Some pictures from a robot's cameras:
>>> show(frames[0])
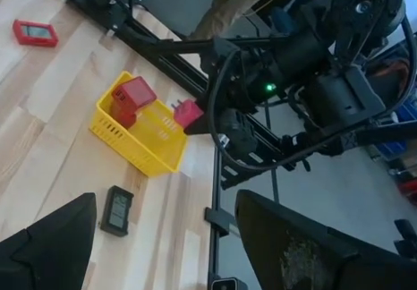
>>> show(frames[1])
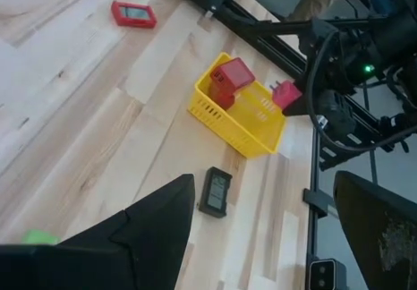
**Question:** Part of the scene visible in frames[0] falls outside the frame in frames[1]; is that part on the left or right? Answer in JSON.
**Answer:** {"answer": "right"}

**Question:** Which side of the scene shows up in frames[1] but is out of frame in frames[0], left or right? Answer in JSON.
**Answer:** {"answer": "left"}

